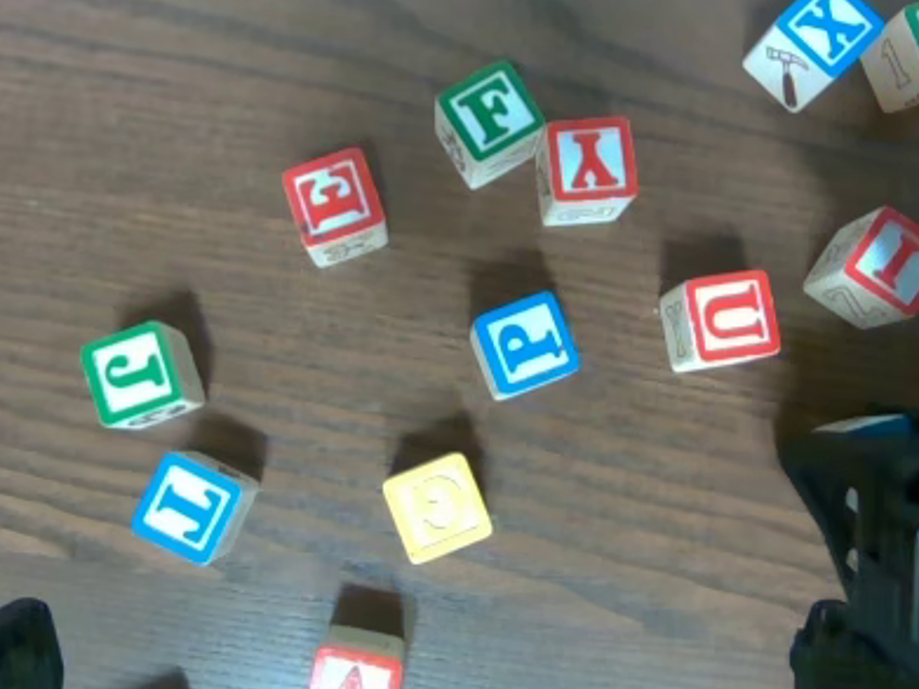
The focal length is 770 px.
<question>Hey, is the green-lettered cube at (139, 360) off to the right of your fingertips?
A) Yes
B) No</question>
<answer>B) No</answer>
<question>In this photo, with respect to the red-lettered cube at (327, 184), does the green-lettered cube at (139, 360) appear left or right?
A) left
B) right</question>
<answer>A) left</answer>
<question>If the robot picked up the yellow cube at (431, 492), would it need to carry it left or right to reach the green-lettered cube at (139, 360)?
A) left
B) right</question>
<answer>A) left</answer>
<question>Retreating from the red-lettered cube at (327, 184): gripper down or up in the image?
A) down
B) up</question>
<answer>A) down</answer>
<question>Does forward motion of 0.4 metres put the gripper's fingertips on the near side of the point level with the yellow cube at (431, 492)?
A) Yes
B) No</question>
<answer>B) No</answer>
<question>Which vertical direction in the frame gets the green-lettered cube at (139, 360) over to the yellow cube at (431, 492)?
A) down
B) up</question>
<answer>A) down</answer>
